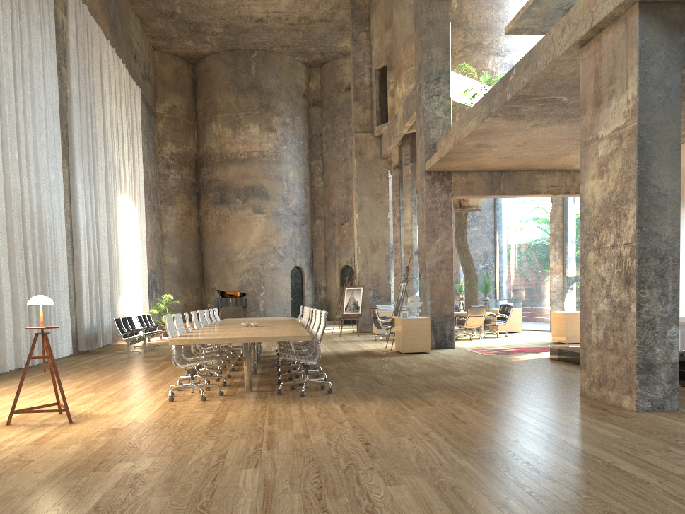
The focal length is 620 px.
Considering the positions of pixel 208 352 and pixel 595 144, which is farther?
pixel 208 352

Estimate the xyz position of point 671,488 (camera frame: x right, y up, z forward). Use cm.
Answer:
(195, -137, 354)

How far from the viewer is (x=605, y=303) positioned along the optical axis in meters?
6.50

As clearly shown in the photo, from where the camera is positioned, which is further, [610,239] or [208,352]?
[208,352]

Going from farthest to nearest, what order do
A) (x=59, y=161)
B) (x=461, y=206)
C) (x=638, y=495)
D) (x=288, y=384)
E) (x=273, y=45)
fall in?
(x=273, y=45), (x=461, y=206), (x=59, y=161), (x=288, y=384), (x=638, y=495)

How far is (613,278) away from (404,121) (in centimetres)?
1147

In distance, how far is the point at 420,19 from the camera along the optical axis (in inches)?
553

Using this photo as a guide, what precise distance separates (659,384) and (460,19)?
13.3 m

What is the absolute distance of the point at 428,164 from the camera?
44.2ft

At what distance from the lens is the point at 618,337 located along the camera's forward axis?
6.22m

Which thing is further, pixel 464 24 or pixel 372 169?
pixel 372 169

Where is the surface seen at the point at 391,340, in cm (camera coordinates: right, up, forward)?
(133, -224, 1658)

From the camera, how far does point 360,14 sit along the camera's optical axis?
2112 cm

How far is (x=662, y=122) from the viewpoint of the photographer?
6.08 metres

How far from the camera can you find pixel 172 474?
4117 mm

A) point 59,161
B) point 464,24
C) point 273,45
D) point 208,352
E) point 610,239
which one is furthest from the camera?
point 273,45

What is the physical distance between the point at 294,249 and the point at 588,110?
20.9 meters

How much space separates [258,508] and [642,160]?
15.9 ft

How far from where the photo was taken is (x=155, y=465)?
4349mm

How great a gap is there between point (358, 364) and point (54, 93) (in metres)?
8.82

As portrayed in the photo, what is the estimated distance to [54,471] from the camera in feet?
14.0

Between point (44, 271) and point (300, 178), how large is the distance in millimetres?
16628

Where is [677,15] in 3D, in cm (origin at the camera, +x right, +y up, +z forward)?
(313, 223, 616)
